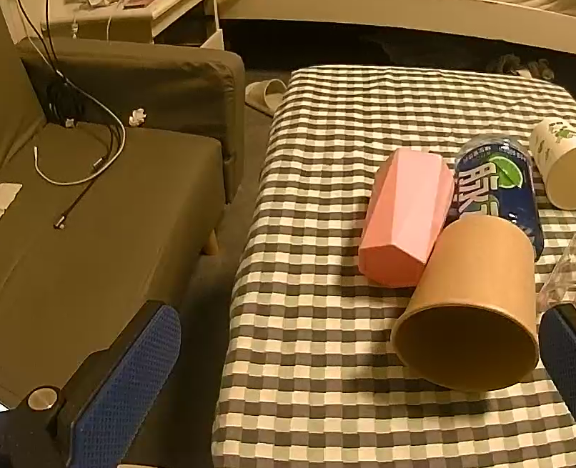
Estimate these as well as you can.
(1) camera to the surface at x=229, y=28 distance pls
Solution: Approximately 1.62 m.
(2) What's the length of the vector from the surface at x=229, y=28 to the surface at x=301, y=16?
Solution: Roughly 0.40 m in a straight line.
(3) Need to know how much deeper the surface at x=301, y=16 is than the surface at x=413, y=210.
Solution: By about 1.06 m.
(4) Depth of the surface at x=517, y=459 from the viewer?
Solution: Close to 0.22 m.
